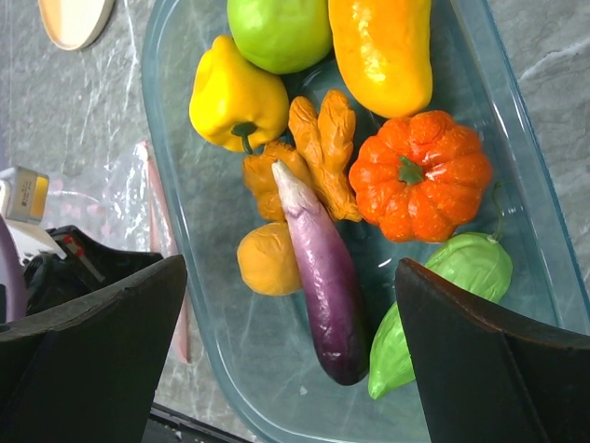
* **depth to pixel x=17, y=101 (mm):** 661
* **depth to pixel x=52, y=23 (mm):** 533
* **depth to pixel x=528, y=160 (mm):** 219
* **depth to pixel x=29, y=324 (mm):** 82
